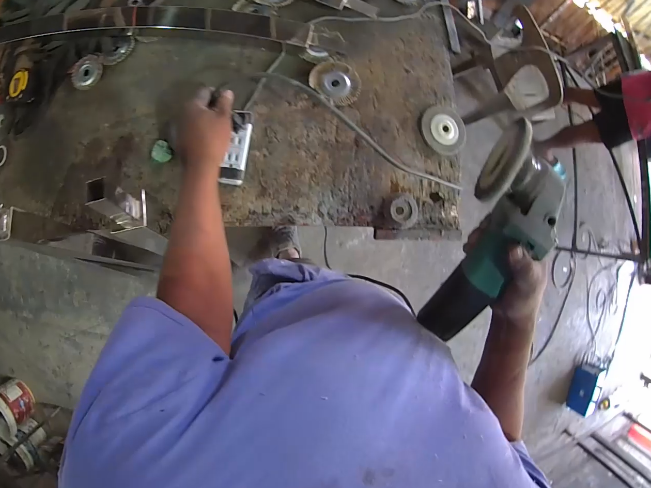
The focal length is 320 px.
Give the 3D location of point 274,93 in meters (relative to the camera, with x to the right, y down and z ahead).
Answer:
(-0.086, -0.268, 0.517)

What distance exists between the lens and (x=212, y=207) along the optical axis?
36.0 centimetres

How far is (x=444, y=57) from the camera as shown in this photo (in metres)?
0.567

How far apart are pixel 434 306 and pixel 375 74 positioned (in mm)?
438

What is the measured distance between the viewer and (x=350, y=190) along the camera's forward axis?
1.824 ft

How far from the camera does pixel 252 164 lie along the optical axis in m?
0.525

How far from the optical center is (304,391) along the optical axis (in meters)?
0.198

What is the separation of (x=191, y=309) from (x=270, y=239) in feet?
3.057

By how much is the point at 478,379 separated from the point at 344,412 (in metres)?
0.279

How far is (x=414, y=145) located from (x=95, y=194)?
52.4cm

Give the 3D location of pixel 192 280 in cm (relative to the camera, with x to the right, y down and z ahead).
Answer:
(-14.3, 3.9, 32.0)

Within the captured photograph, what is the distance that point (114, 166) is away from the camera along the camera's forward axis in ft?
1.573

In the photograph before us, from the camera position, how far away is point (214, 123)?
0.358 m

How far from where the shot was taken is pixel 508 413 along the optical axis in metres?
0.325

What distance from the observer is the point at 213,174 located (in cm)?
36.0

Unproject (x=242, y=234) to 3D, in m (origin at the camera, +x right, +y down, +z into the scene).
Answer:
(-0.327, -0.038, 1.232)
